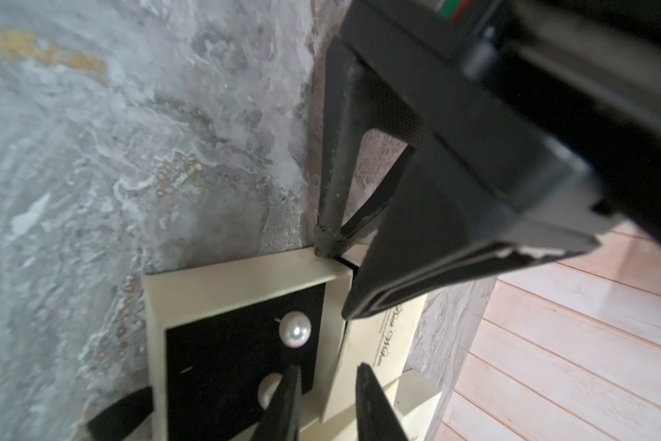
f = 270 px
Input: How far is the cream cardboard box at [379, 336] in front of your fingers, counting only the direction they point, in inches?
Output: roughly 1.8 in
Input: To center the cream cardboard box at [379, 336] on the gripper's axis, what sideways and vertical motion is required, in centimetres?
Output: 2.6 cm to the right, 2.9 cm down
